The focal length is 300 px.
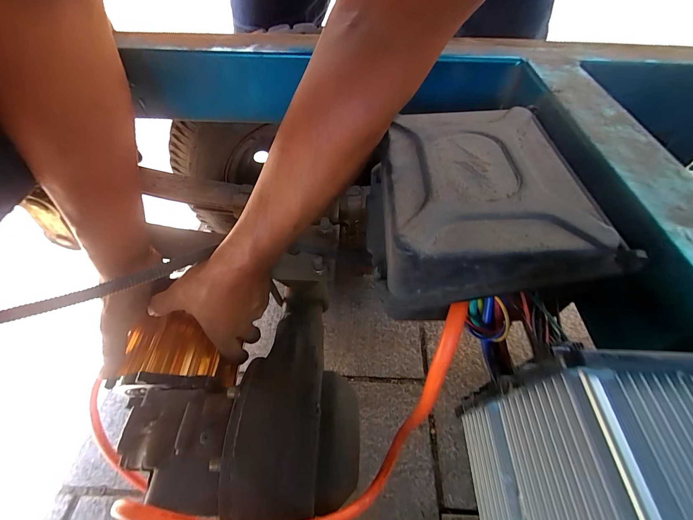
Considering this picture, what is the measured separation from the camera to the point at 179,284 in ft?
1.036

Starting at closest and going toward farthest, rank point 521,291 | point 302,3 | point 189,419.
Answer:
point 521,291 < point 189,419 < point 302,3

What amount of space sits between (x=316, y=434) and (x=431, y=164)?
25.3 cm

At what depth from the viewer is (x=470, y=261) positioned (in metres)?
0.157

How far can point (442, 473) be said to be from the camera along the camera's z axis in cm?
51.8

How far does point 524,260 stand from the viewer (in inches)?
6.09

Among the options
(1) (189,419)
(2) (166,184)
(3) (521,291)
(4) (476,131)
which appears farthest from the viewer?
(2) (166,184)

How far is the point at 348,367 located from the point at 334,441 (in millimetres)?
349

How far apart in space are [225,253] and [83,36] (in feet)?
0.602

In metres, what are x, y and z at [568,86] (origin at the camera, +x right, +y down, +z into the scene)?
(0.178, -0.139, 0.237)

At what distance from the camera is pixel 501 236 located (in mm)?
159

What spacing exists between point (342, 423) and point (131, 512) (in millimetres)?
178

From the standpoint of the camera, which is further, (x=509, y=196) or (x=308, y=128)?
(x=308, y=128)

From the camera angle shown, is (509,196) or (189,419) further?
(189,419)

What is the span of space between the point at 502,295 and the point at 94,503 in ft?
2.388

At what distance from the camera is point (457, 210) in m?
0.171

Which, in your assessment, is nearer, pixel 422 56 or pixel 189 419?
pixel 422 56

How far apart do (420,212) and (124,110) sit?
27.6cm

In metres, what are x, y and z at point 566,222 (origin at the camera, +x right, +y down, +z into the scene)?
(0.118, -0.020, 0.159)

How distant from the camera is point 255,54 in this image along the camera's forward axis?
28.1 cm

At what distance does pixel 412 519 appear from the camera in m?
0.485

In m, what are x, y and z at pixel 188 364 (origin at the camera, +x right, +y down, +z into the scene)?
(-0.179, 0.118, 0.336)

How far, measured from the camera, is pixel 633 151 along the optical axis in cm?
18.8
